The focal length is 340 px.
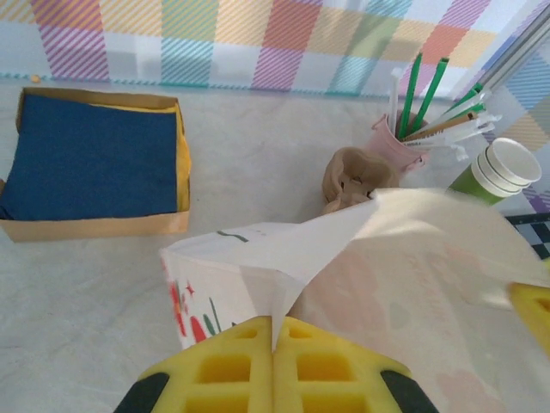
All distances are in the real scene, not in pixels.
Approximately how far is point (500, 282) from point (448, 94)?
88.1 cm

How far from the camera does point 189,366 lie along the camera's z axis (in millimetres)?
65

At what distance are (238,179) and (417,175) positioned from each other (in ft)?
1.198

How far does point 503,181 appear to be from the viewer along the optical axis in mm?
523

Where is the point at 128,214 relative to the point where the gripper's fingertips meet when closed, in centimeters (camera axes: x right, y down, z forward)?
(-17.1, -2.7, 31.2)

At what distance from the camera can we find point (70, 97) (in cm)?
47.4

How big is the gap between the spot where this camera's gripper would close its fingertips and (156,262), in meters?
0.376

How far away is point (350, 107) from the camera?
28.56 inches

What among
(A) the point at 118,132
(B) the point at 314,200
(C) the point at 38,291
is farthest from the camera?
(B) the point at 314,200

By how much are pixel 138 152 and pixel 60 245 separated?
0.515 ft

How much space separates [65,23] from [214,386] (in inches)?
24.18

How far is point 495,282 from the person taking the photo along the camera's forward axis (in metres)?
0.130

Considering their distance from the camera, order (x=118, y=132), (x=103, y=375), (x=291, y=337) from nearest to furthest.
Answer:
(x=291, y=337) < (x=103, y=375) < (x=118, y=132)

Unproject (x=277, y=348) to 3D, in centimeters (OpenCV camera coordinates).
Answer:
(0.1, 3.0, 7.1)

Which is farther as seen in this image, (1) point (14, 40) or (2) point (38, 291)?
(1) point (14, 40)

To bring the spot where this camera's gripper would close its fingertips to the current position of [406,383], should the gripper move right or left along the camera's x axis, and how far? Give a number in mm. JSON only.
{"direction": "right", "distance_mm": 23}

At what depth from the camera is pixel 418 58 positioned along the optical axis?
0.524 meters

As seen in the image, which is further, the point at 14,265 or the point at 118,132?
the point at 118,132

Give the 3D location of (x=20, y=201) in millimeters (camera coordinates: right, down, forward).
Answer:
(-289, -7, 387)

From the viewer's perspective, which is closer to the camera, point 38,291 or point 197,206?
point 38,291

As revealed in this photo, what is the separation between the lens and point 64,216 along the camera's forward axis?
389 mm

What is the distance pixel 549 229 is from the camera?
625 millimetres

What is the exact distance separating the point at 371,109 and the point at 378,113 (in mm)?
17

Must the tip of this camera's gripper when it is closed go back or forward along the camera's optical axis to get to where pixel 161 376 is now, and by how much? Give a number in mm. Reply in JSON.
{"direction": "back", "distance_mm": 31}

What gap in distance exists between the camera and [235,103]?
633mm

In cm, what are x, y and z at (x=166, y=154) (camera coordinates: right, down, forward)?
(-15.1, -7.7, 49.0)
